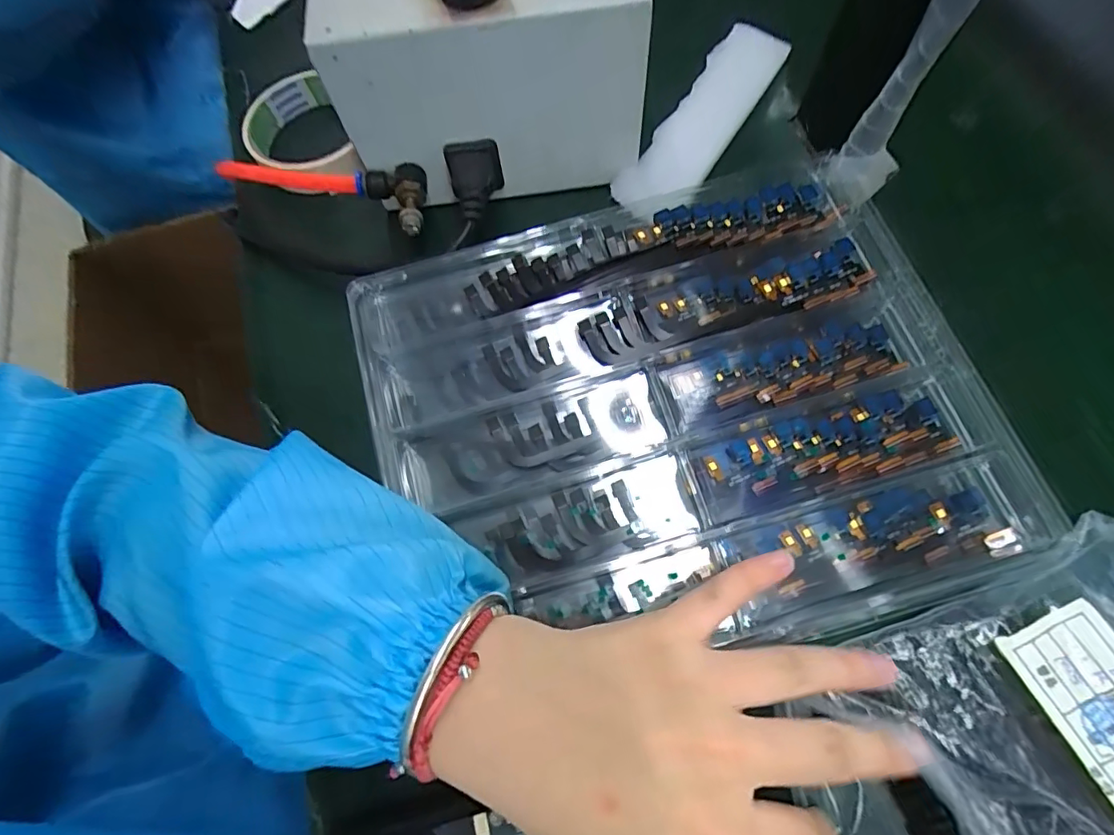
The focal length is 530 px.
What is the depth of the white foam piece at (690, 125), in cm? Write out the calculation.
Endpoints: (760, 28), (626, 205)
Physical span ≈ 13.8 cm
Apparent span = √((760 - 626)² + (205 - 28)²) = 222 px
Depth = focal length · physical span / apparent span = 530 · 13.8 / 222 = 32.9 cm
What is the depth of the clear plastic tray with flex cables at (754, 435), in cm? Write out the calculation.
Endpoints: (385, 485), (950, 326)
Physical span ≈ 27.8 cm
Apparent span = √((950 - 385)² + (485 - 326)²) = 587 px
Depth = focal length · physical span / apparent span = 530 · 27.8 / 587 = 25.1 cm
